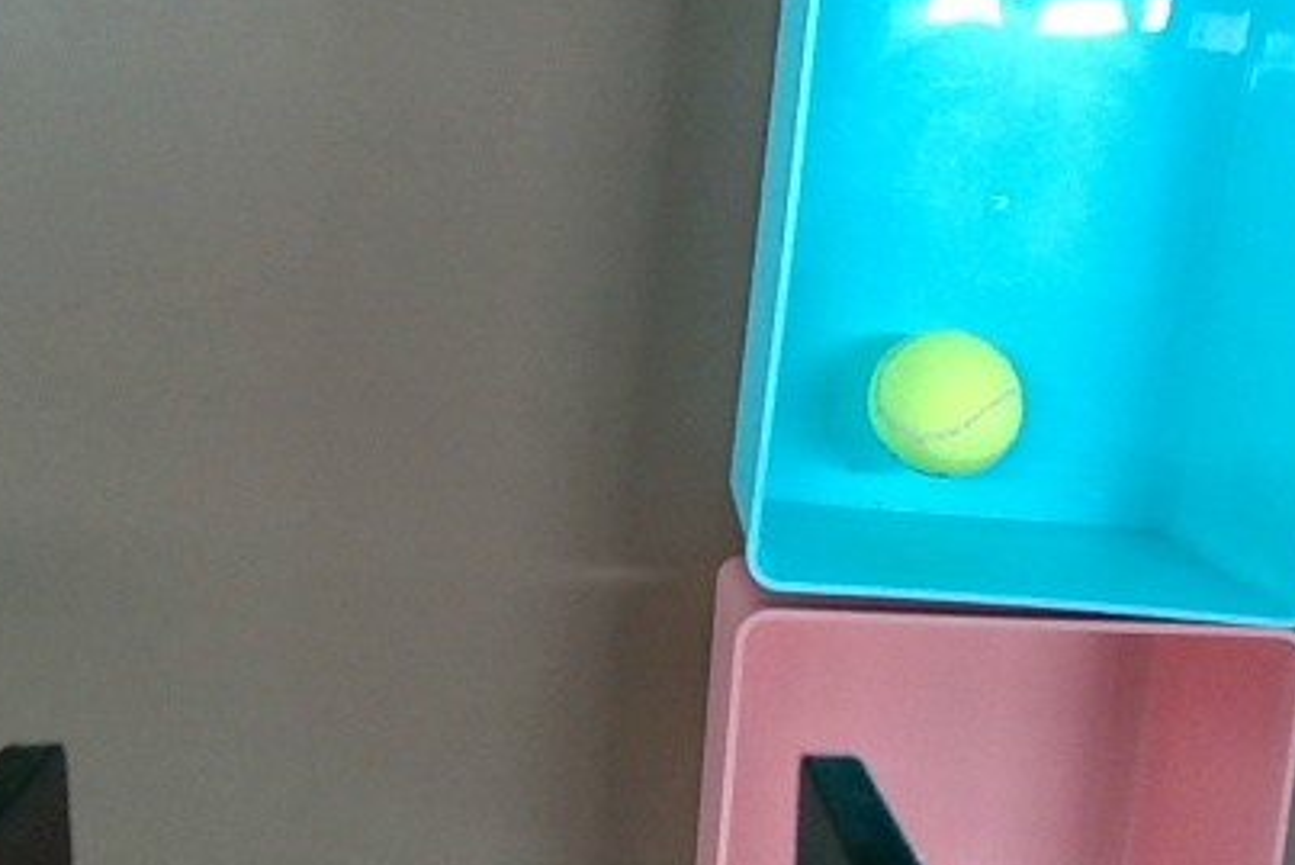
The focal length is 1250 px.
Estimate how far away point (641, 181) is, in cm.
58.4
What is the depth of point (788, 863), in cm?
62.9
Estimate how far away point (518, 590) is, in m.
0.610
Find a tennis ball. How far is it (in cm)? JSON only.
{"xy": [943, 390], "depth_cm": 54.1}
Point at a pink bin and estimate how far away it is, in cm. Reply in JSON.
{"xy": [1078, 773], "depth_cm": 62.4}
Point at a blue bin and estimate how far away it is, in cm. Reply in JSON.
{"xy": [1100, 59], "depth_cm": 58.0}
